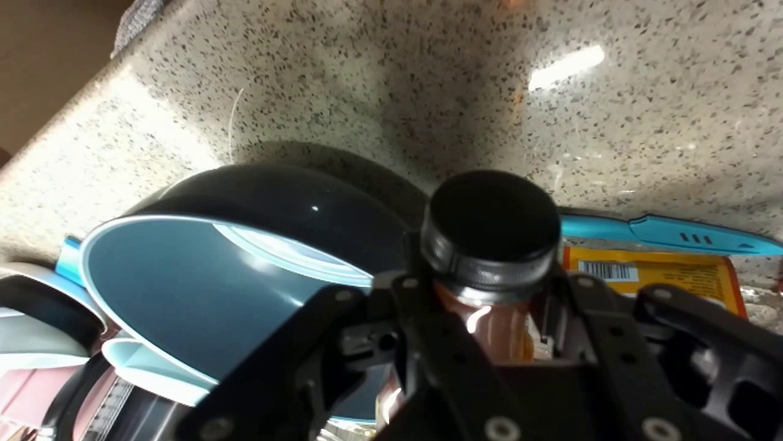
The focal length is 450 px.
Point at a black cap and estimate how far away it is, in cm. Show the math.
Pixel: (490, 230)
Edges: (423, 225), (556, 251)
Size in the image = √((556 - 423)² + (251 - 225)²) = 136 px
Physical size ≈ 4.0 cm
Distance = focal length × physical size / size in the image = 450 × 4.0 / 136 = 13.2 cm
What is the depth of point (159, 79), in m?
0.34
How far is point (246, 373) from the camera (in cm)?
9.1
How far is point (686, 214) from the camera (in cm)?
31.8
